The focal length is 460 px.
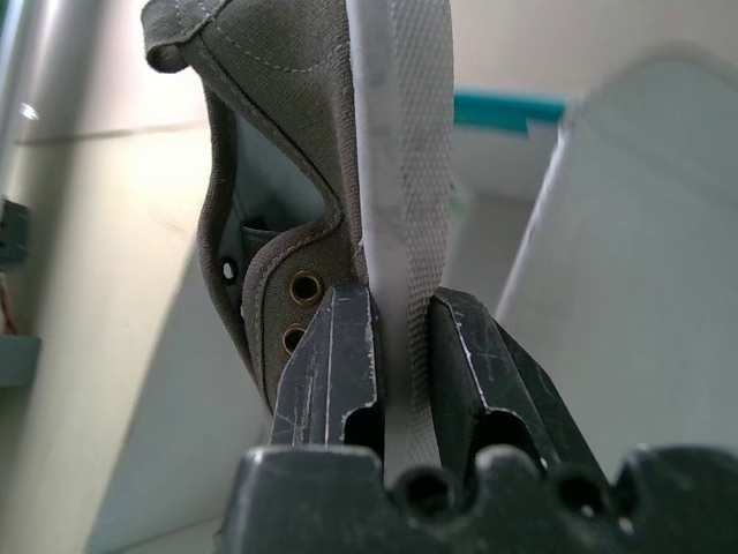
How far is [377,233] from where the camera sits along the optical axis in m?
0.085

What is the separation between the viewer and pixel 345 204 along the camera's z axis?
0.106 metres

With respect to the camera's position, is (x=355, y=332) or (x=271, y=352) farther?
(x=271, y=352)

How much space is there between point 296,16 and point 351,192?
4.3 cm

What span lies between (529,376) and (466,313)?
0.052ft

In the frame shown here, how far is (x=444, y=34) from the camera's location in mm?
86

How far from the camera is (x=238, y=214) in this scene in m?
0.138

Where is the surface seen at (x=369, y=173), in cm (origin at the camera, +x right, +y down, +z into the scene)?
(0.1, -1.9, 8.4)

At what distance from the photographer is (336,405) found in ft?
0.201

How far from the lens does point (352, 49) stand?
81mm

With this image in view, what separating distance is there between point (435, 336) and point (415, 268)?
0.013 meters

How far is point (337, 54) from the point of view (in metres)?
0.095

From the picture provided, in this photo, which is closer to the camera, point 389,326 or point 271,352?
point 389,326

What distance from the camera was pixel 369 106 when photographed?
81 millimetres

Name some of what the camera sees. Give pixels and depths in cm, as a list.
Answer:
- shoe (288, 139): 11.1 cm

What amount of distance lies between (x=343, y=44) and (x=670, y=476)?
3.61 inches

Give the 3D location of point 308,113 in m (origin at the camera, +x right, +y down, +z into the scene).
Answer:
(-0.013, -0.038, 0.106)
